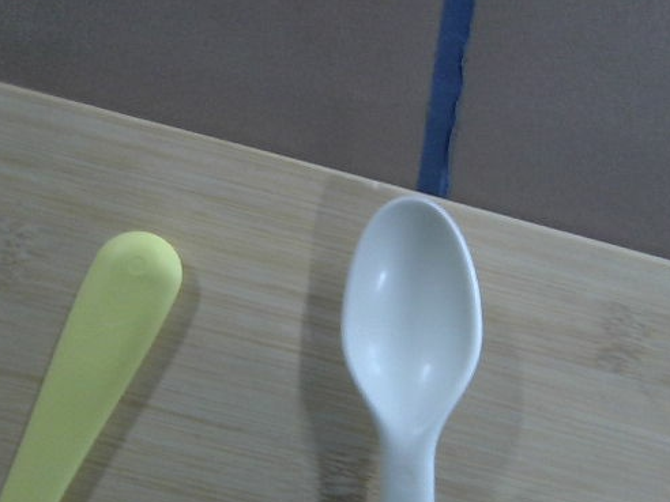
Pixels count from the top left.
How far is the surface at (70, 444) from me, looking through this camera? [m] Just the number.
0.177
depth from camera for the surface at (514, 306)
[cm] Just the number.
18.5
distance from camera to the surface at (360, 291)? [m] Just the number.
0.171
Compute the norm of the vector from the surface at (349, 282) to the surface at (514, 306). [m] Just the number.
0.051
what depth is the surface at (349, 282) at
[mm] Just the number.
173
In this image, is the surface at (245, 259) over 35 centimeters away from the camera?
No
